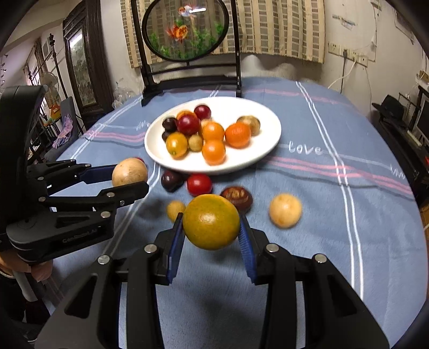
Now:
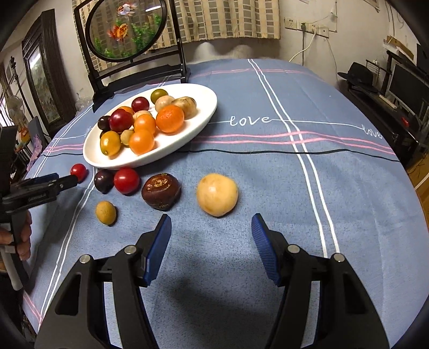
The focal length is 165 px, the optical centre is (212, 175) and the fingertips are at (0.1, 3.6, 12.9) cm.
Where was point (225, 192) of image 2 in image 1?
[296, 210]
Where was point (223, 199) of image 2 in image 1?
[293, 215]
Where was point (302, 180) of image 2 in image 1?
[343, 207]
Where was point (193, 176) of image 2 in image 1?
[262, 192]
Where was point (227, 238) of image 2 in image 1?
[289, 245]
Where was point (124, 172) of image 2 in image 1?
[199, 178]
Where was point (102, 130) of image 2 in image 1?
[166, 129]
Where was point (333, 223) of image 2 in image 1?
[360, 244]
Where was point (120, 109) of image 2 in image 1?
[188, 113]
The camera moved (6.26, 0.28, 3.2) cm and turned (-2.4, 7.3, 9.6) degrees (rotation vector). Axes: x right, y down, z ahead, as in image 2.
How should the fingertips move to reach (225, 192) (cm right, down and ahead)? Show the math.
Same point in image 1: (296, 210)
Lens distortion: too large to triangulate
Depth ≈ 13.9 cm
Right of the camera = (x - centre x) * depth / focal length = (225 - 212) * 13.9 / 165 = 1.1 cm
Down from the camera = (y - centre y) * depth / focal length = (192 - 175) * 13.9 / 165 = 1.4 cm
Offset = (right, down, depth) - fingertips = (1.1, 1.4, 13.9) - (0.1, 3.6, 12.9) = (1.0, -2.2, 1.0) cm
Between the fingers? no
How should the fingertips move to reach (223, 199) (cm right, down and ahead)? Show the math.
Same point in image 1: (293, 215)
Lens distortion: too large to triangulate
Depth ≈ 13.8 cm
Right of the camera = (x - centre x) * depth / focal length = (223 - 212) * 13.8 / 165 = 0.9 cm
Down from the camera = (y - centre y) * depth / focal length = (199 - 175) * 13.8 / 165 = 2.0 cm
Offset = (right, down, depth) - fingertips = (0.9, 2.0, 13.8) - (0.1, 3.6, 12.9) = (0.8, -1.6, 0.9) cm
Between the fingers? maybe
